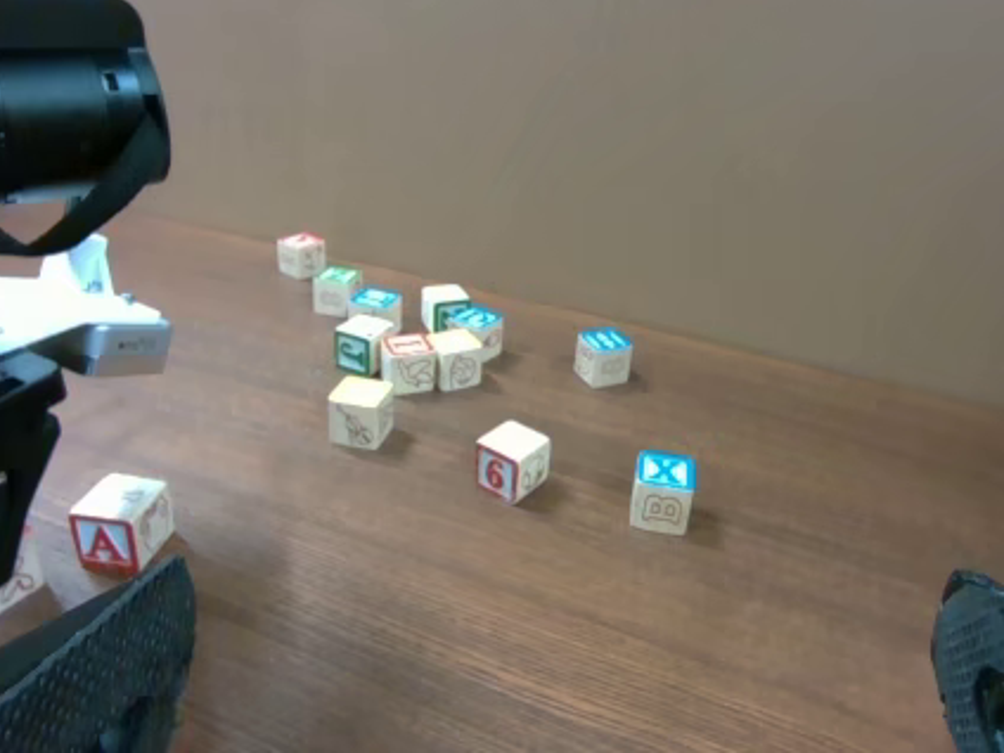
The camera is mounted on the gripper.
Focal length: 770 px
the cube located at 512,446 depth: 41 centimeters
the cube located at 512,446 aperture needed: 4 centimeters
